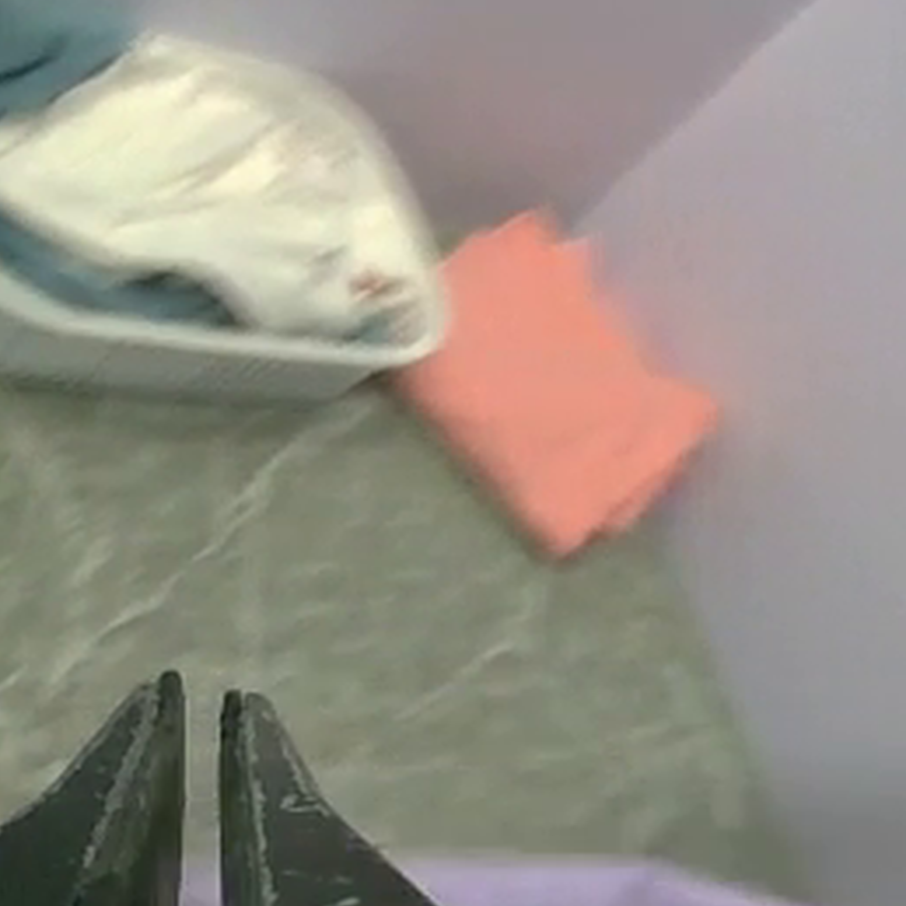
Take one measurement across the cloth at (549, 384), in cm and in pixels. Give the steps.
Real size: about 22.9 cm
Edges: (444, 264), (653, 501)
Apparent size = sqrt((653 - 444)^2 + (501 - 264)^2) = 316 px
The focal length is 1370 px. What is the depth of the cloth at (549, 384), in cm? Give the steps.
Distance = focal length * real size / apparent size = 1370 * 22.9 / 316 = 99.3 cm
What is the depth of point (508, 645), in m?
0.895
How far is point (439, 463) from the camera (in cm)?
95.0
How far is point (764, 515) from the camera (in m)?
1.005
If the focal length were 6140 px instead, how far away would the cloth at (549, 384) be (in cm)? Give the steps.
Distance = focal length * real size / apparent size = 6140 * 22.9 / 316 = 445.0 cm
